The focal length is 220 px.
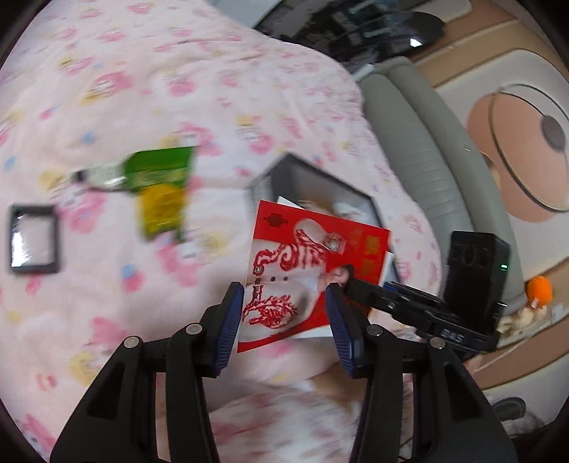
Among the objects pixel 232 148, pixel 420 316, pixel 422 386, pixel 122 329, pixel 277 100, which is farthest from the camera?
pixel 277 100

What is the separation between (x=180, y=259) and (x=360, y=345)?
9.24 inches

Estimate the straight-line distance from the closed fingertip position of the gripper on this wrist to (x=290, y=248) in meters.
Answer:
0.03

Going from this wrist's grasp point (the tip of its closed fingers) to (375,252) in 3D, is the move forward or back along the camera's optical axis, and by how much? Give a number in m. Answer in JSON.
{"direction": "forward", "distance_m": 0.039}

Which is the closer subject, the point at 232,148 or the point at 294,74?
the point at 232,148

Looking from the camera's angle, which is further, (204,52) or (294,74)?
(294,74)

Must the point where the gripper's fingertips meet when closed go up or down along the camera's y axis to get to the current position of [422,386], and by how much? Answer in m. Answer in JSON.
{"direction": "down", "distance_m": 0.020}

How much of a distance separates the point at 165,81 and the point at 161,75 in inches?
0.72

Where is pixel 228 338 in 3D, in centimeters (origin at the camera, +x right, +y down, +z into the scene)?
(-2.4, 4.6, 8.5)

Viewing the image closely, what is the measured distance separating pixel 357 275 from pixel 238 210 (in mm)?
229

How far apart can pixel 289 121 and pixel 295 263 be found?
1.745ft

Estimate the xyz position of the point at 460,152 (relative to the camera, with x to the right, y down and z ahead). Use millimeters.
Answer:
(867, -394, 755)

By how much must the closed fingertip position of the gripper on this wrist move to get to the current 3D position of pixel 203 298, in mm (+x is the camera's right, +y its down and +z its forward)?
(-96, 45, 114)

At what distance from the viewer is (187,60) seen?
358 mm

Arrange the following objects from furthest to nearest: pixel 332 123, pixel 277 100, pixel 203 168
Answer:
1. pixel 332 123
2. pixel 277 100
3. pixel 203 168

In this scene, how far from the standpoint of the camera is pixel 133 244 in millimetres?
211

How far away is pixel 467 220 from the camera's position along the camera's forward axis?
0.73 m

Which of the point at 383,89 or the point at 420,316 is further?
the point at 383,89

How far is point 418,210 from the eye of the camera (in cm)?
72.1

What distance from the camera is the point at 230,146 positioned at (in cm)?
37.1

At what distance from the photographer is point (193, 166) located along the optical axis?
0.31m

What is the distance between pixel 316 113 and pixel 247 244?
56.9cm

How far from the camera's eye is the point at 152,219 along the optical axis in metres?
0.23

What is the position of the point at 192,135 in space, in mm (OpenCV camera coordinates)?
(-153, -162, 319)

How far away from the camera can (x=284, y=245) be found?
0.442 feet

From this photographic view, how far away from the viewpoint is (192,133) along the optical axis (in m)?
0.32

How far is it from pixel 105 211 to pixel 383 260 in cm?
30.5
